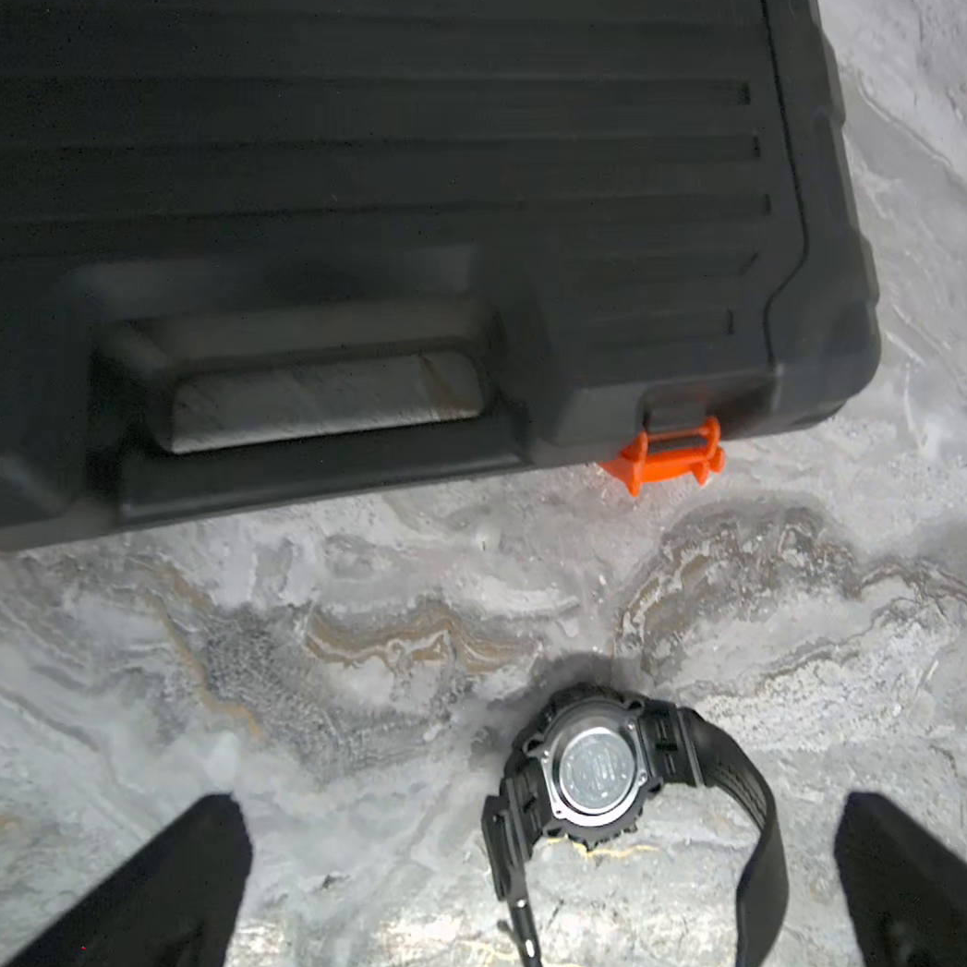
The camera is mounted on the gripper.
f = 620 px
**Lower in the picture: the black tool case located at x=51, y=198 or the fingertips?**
In the picture, the fingertips appear lower than the black tool case located at x=51, y=198.

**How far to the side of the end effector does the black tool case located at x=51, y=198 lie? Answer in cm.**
Close to 11.8 cm to the left.

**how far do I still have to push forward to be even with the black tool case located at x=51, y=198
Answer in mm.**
Approximately 99 mm.

